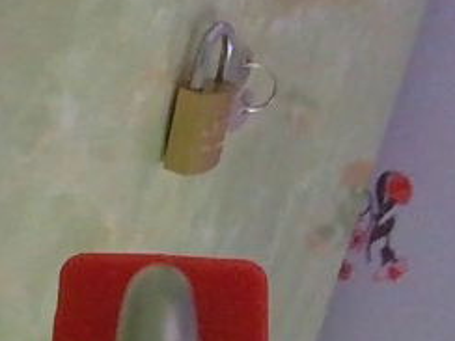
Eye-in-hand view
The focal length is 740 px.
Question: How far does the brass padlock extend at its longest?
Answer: approximately 44 mm

